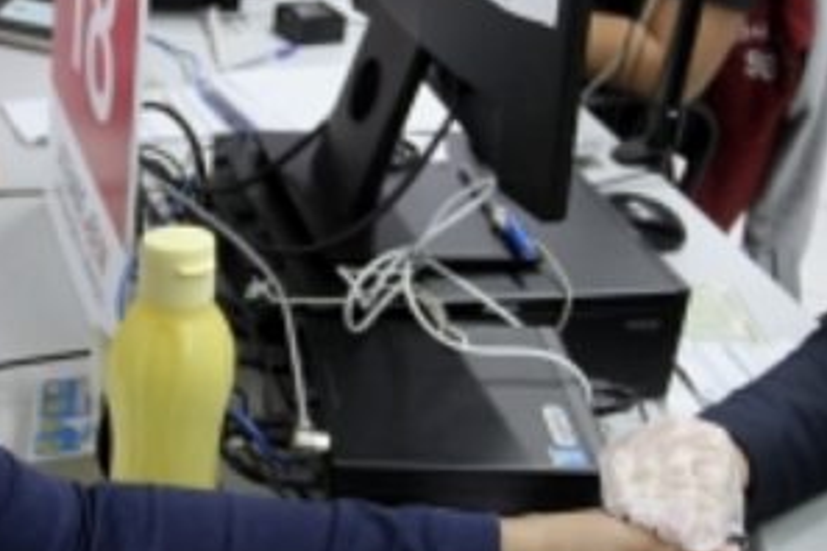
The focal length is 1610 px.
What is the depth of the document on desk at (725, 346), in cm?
146.6
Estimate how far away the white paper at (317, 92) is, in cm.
186.6
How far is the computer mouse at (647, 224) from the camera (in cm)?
165.5
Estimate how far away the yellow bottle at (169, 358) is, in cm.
101.1
